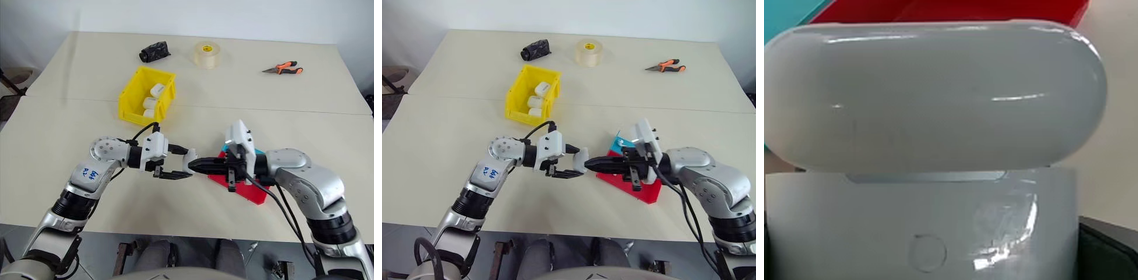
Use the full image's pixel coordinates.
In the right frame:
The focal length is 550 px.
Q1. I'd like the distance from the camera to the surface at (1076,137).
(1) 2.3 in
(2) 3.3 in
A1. (2) 3.3 in

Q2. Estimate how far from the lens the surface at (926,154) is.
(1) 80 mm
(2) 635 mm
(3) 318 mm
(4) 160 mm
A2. (1) 80 mm

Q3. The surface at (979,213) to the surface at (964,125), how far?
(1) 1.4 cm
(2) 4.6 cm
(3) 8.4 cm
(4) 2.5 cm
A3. (1) 1.4 cm

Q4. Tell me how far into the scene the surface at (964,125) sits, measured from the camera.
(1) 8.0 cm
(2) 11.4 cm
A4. (1) 8.0 cm

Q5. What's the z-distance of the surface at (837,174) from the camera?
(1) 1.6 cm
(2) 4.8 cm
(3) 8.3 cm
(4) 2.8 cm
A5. (3) 8.3 cm

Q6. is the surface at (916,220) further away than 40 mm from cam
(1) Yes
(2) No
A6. (1) Yes

